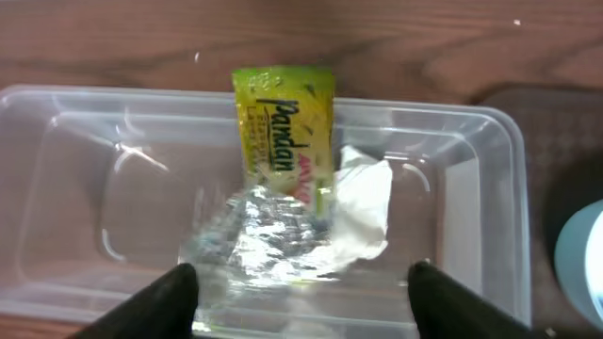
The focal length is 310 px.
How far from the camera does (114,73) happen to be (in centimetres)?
30.4

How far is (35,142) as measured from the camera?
0.214 metres

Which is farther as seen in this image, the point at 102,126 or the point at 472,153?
the point at 102,126

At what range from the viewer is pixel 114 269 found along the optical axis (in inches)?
10.49

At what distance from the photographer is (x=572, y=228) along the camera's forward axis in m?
0.237

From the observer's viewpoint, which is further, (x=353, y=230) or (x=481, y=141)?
(x=353, y=230)

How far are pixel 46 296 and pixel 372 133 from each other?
0.239m

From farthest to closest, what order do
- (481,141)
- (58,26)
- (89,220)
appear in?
1. (58,26)
2. (89,220)
3. (481,141)

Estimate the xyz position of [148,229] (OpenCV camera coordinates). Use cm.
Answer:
(-13.8, 5.3, 27.1)

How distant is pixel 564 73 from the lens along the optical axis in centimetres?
27.0

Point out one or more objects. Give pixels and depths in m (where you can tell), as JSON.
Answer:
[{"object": "yellow-green wrapper", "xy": [282, 127]}, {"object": "white paper", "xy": [363, 203], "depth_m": 0.242}, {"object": "clear tub", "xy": [65, 188]}]

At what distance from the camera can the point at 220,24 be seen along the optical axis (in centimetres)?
30.6

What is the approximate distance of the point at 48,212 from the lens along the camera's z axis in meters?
0.229

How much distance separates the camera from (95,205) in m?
0.276

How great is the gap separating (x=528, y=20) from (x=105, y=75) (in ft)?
1.348

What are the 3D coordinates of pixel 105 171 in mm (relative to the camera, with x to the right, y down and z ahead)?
(-184, 2, 282)

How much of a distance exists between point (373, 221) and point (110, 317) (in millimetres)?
202

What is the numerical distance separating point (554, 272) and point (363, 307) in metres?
0.164
